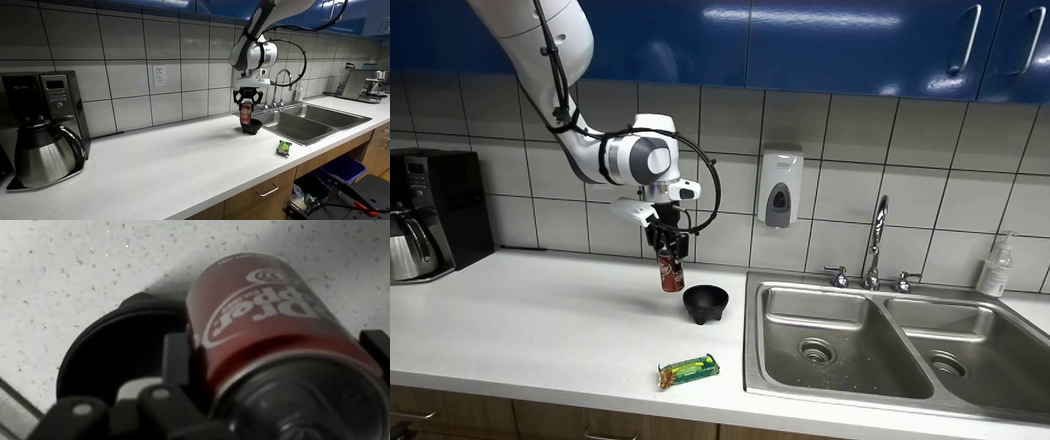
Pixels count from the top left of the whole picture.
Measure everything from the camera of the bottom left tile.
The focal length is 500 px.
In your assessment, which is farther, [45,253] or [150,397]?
[45,253]

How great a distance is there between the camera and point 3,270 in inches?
12.49

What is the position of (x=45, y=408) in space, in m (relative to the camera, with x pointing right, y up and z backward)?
(-0.111, -0.058, -0.370)

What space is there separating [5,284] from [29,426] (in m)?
0.12

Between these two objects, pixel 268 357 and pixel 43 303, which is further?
pixel 43 303

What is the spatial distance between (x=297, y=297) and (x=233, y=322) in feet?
0.08

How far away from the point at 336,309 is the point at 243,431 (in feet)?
0.73

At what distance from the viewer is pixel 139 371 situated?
28.5 centimetres

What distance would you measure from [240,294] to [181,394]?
0.174 feet

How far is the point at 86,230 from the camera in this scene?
0.31 m

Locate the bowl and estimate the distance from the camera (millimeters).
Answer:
(114, 354), 279 millimeters

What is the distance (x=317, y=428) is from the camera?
13.4 cm

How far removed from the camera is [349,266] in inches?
12.72

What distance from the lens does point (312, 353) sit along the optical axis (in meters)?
0.13

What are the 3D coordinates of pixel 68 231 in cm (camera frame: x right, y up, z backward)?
(-7.9, 6.1, -30.7)

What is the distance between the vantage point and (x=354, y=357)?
0.429ft

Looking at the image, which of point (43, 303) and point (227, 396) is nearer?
point (227, 396)

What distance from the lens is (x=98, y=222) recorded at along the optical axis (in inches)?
11.96
